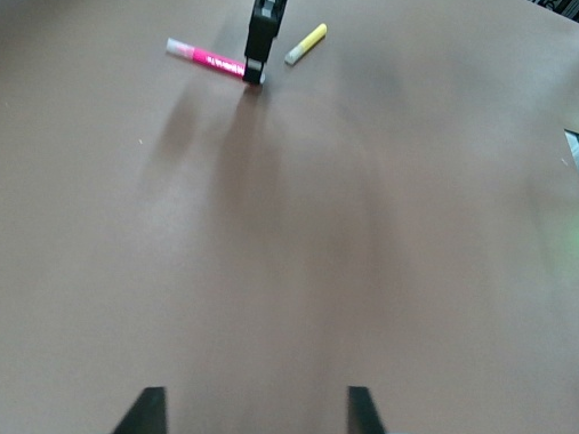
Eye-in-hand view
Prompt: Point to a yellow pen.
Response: 305,43

